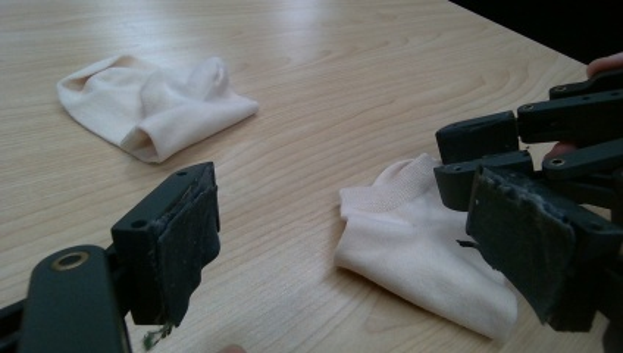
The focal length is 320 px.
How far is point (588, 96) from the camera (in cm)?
15.5
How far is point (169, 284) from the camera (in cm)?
6.9
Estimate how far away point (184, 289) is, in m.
0.076
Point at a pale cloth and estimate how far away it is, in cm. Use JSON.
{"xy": [178, 109], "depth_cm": 18.4}
